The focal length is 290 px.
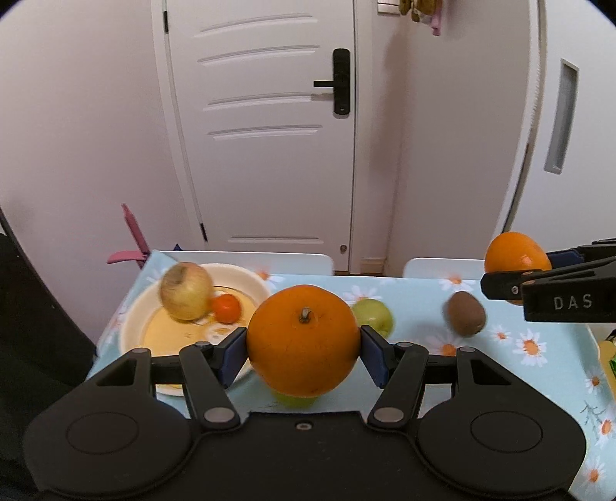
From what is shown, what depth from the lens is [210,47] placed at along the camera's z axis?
0.852 meters

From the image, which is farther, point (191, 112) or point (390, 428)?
point (191, 112)

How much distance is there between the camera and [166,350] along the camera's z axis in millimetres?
309

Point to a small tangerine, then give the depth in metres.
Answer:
[226, 307], 0.329 metres

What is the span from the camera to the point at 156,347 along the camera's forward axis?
0.311m

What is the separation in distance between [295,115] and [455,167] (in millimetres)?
716

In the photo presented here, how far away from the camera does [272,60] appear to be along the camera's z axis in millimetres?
890

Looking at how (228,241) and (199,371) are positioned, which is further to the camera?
(228,241)

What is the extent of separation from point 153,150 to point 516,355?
51.26 inches

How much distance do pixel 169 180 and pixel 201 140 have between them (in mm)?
234

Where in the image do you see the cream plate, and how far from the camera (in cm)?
(133,320), 31.7 cm

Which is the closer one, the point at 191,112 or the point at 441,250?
the point at 441,250

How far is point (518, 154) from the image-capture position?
32.3cm

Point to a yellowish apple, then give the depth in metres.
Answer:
(186, 291), 0.310 metres

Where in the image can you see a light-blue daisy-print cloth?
[539, 370]

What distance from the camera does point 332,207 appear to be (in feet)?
4.248

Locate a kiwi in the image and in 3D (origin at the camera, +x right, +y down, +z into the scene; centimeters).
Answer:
(465, 313), at (19.4, 5.6, 30.9)

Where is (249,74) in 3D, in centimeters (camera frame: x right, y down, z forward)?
(-22.3, -75.7, 93.3)

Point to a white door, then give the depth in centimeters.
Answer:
(269,127), 107.7 centimeters

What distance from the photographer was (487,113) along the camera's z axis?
1.265 feet

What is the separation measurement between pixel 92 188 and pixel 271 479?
976 millimetres

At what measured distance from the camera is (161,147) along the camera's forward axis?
1.055m

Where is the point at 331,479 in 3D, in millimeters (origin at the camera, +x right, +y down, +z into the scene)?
(5, 39, 43)
